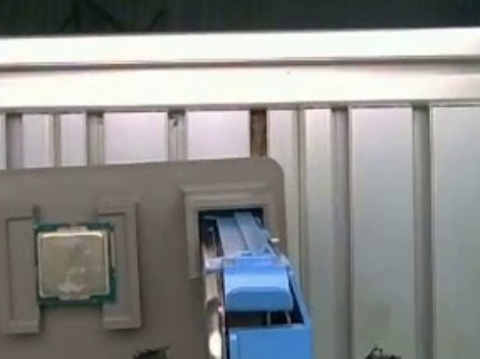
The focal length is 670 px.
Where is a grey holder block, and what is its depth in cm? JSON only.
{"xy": [116, 212], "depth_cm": 30.7}
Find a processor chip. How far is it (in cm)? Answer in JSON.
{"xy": [74, 254], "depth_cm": 30.4}
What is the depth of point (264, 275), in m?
0.169
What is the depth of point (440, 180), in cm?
32.4
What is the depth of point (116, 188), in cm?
31.6
